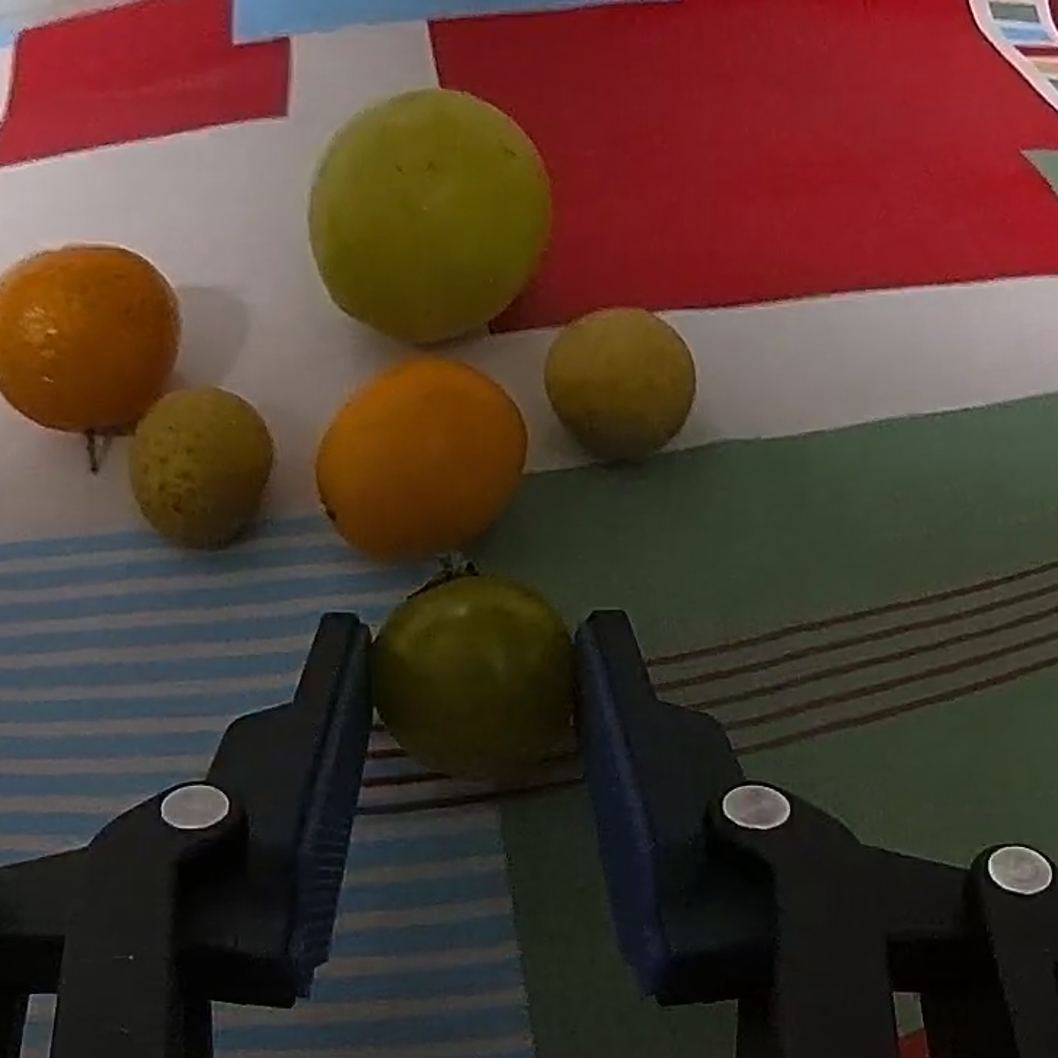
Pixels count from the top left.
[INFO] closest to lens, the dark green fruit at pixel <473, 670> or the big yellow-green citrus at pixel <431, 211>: The dark green fruit
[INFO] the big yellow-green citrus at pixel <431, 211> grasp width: 48 millimeters
